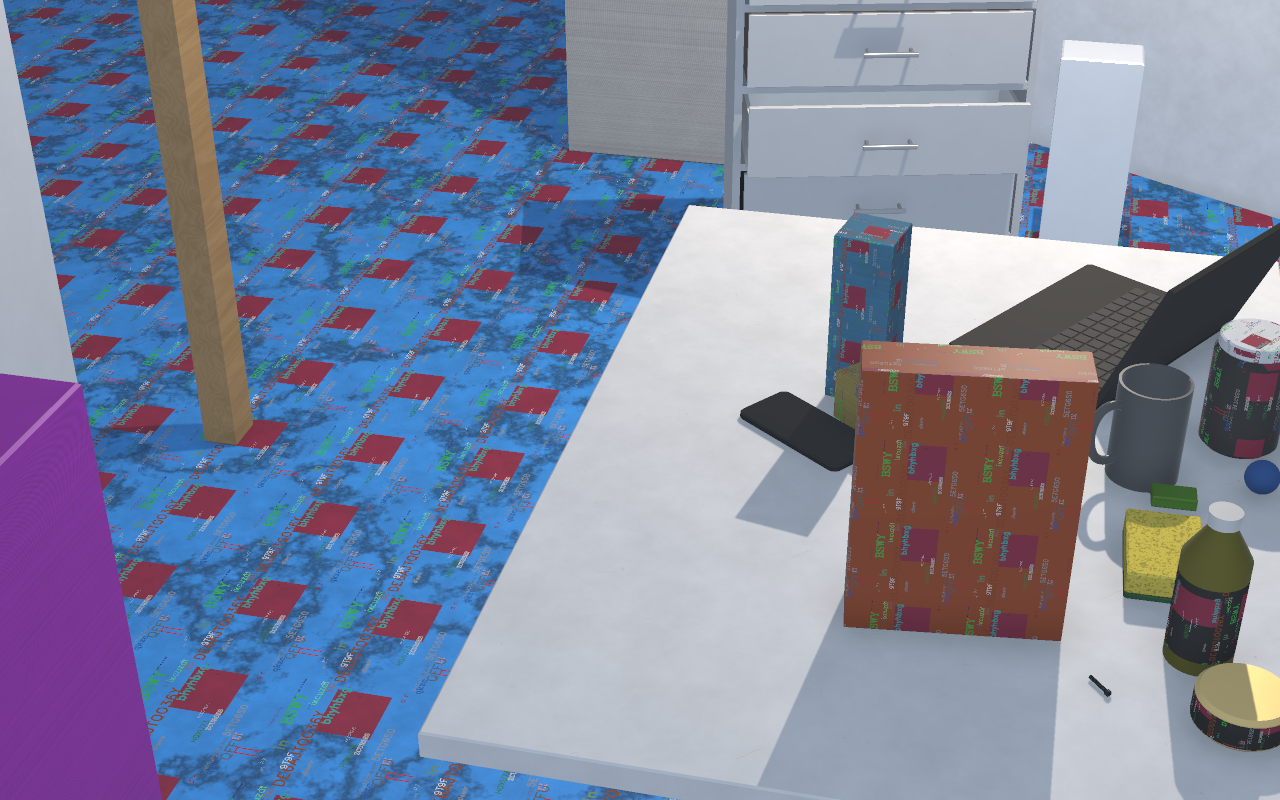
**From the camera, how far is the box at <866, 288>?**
6.4 feet from the camera.

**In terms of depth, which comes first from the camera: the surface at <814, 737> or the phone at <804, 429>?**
The surface at <814, 737> is closer to the camera.

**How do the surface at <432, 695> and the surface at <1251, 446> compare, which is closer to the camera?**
It looks like the surface at <1251, 446> is nearer.

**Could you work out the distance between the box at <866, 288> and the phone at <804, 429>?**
About 0.6 feet, straight-line.

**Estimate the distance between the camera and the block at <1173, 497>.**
Maybe 6.0 feet.

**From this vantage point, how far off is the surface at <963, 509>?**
Estimated at 5.2 feet.

